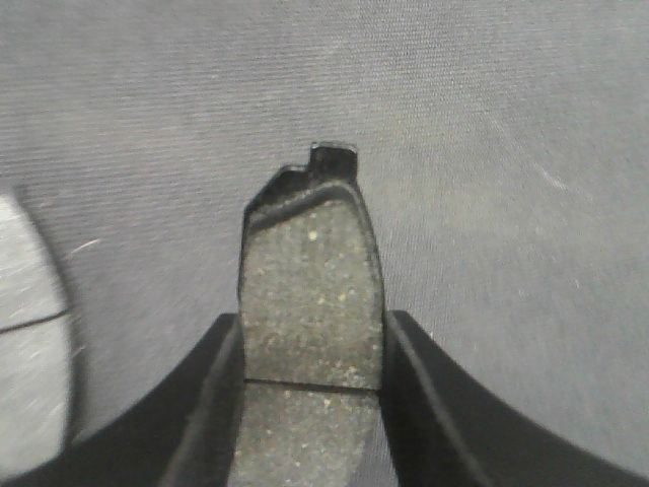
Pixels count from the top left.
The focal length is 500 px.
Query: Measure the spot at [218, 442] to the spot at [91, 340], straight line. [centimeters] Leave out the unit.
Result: 14
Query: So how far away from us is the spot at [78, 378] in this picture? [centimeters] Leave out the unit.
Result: 19
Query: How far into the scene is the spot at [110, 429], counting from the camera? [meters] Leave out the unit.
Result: 0.07
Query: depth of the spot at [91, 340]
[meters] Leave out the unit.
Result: 0.21
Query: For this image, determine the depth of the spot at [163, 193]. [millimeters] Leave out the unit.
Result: 222
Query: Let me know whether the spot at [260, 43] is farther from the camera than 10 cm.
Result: Yes.
